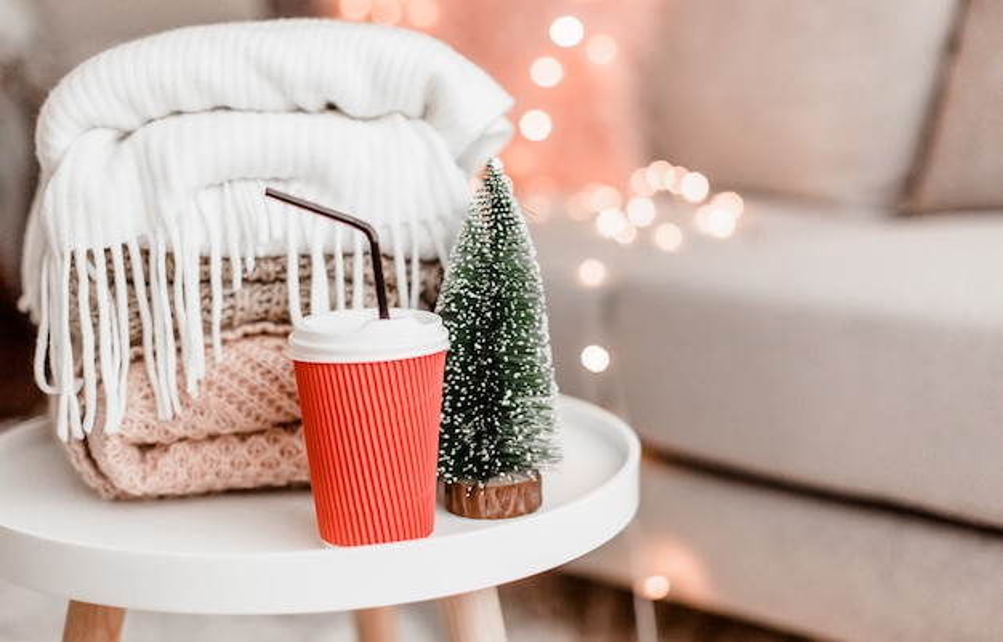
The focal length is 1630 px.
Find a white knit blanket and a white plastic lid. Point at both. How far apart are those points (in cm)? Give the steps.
White knit blanket: pixel (215, 173), depth ~ 99.3 cm
White plastic lid: pixel (367, 337), depth ~ 88.9 cm
Gap in the image plane ~ 14.1 cm
Depth gap = 99.3 - 88.9 = 10.4 cm
Distance = sqrt(gap in the image plane**2 + depth gap**2) = sqrt(14.1**2 + 10.4**2) = 17.5 cm
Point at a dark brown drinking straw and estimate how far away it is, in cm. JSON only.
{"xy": [348, 223], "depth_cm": 91.8}
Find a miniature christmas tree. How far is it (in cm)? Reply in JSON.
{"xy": [497, 361], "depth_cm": 97.8}
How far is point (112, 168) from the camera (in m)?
0.985
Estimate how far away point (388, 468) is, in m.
0.905
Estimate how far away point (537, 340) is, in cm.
98.6
